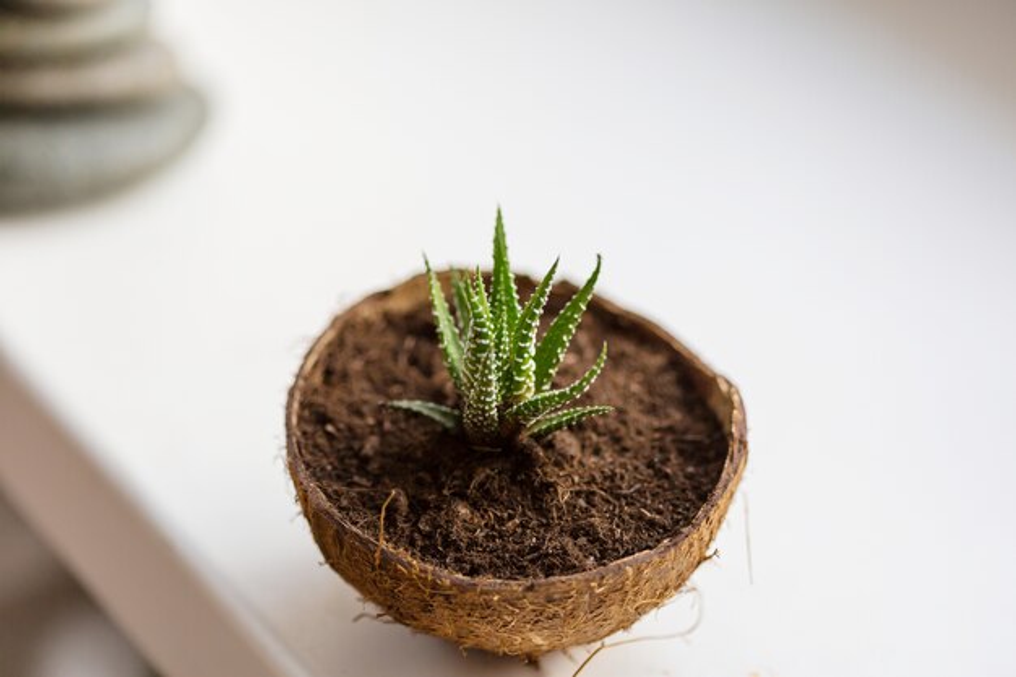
the coconut shell pot breadth = 10.5 centimetres.
the striped leaf seen at column 481, row 374 span across = 0.8 centimetres.
width across the potted plant seen at column 510, row 457 = 11.6 centimetres.
distance the potted plant seen at column 510, row 457 to the green succulent leaf seen at column 505, row 354 = 3.2 centimetres.
